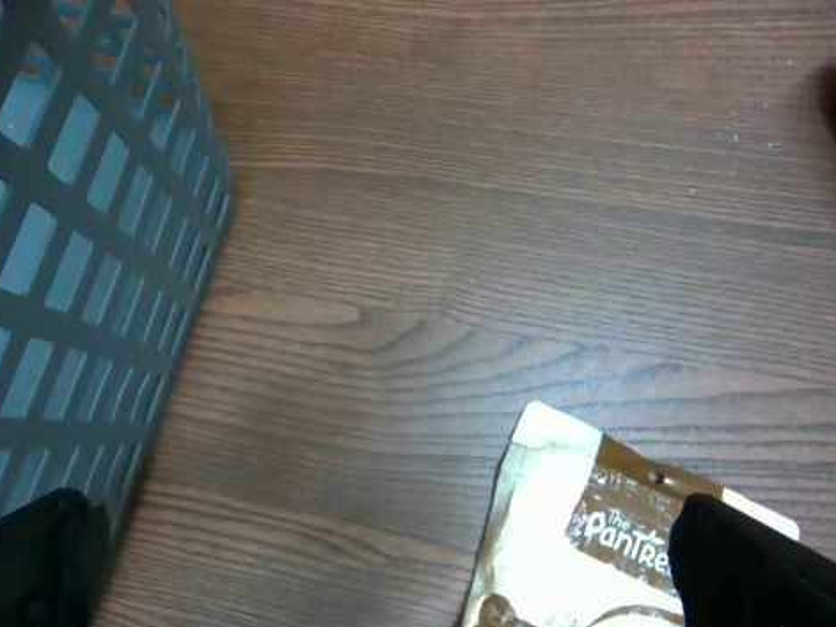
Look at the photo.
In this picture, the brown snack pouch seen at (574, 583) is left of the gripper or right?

From what I can see, right.

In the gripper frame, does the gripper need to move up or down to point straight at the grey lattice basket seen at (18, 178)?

Move up.

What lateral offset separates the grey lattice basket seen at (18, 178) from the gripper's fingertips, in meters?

It comes to 0.101 meters left.

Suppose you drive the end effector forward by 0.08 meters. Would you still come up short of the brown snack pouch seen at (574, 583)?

Yes.

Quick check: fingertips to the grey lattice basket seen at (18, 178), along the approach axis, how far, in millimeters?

Close to 94 millimeters.

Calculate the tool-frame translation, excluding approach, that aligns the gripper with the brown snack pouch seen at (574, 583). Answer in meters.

You'd move 0.108 meters right and 0.187 meters down.

